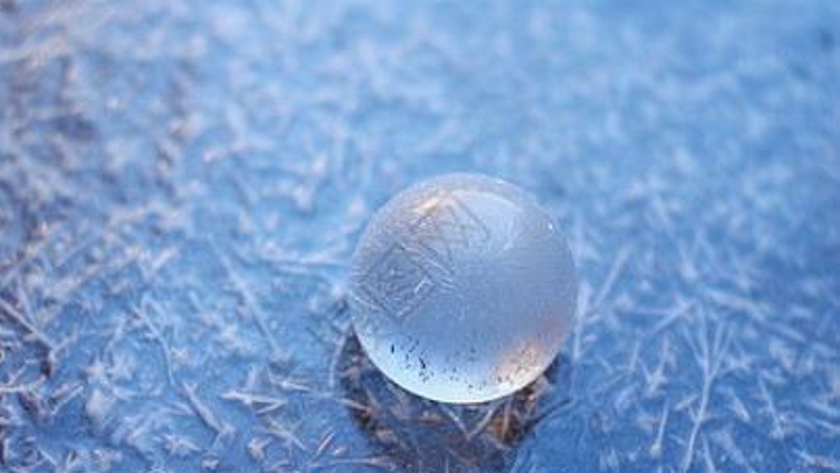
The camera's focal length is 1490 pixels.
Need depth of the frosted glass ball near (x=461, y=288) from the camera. Approx. 256 mm
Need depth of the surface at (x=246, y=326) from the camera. Approx. 297 mm
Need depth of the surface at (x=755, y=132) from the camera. Approx. 345 mm
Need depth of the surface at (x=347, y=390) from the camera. Approx. 287 mm
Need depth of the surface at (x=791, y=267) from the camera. Approx. 316 mm
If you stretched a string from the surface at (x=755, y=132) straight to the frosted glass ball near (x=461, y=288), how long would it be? Approx. 121 mm
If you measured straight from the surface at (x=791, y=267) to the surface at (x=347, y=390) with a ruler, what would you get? Approx. 101 mm
